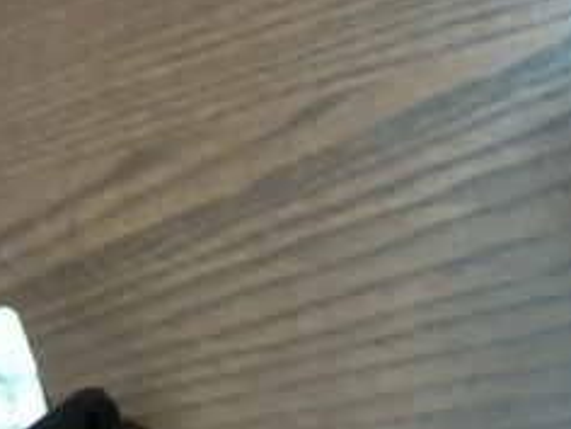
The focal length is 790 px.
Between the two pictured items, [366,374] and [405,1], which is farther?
[366,374]

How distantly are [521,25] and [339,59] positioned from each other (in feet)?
0.18

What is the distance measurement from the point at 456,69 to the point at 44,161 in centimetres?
16.1

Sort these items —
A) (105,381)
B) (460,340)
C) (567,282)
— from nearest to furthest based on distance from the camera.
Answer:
(567,282) → (460,340) → (105,381)

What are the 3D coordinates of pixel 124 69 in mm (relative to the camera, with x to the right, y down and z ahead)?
(-53, -49, 272)

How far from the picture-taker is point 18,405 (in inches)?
12.55

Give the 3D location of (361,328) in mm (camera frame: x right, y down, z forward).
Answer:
(24, 34, 243)

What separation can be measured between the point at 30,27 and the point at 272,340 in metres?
0.14

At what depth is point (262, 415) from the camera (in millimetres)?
269

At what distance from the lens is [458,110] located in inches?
8.36

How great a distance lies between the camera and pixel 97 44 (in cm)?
27.6

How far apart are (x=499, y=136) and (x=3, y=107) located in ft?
0.62

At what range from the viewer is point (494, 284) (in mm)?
217

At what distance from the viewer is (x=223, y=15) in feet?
0.81

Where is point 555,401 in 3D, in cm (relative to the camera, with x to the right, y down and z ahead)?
(7.5, 5.2, 21.4)

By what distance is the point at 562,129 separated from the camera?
198mm

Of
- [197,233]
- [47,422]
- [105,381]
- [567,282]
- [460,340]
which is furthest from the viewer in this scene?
[105,381]

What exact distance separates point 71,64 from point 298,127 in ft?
0.30

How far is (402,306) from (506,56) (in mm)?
80

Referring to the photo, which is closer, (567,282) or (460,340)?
(567,282)

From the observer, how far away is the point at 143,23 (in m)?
0.26

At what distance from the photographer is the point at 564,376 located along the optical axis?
0.693 feet

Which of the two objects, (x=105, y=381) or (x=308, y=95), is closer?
(x=308, y=95)
